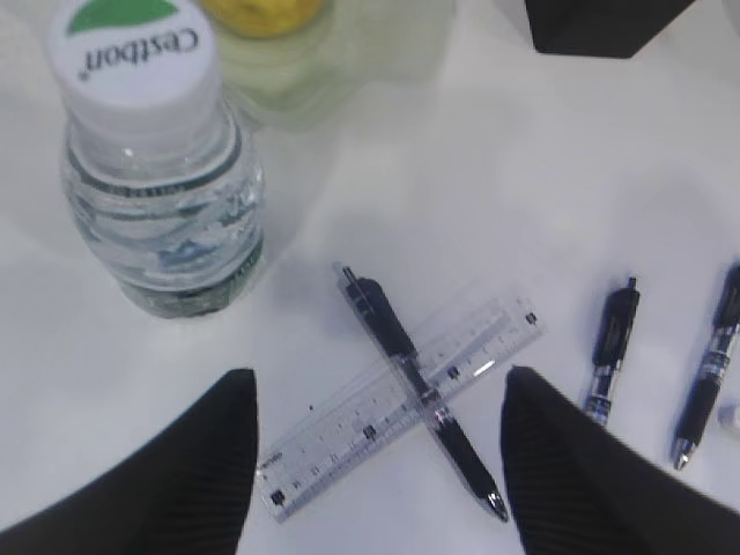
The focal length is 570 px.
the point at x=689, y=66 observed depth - 39.9 cm
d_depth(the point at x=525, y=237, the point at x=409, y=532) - 6.0 cm
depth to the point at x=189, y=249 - 16.4 cm
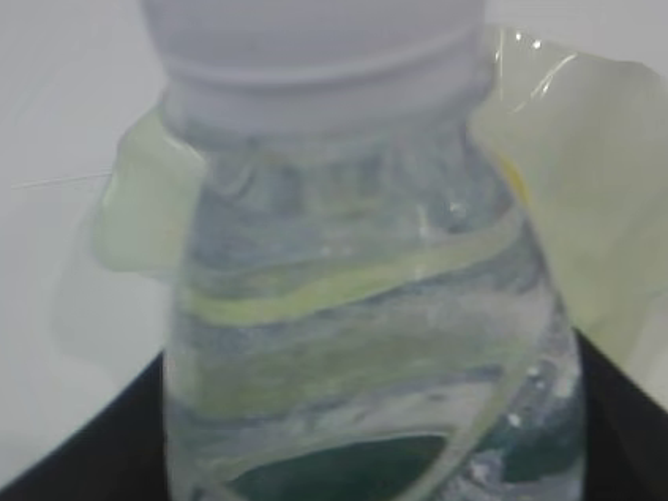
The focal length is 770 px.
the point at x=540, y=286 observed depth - 28.6 cm
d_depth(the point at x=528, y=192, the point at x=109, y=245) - 8.3 cm
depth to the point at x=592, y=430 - 9.2 cm
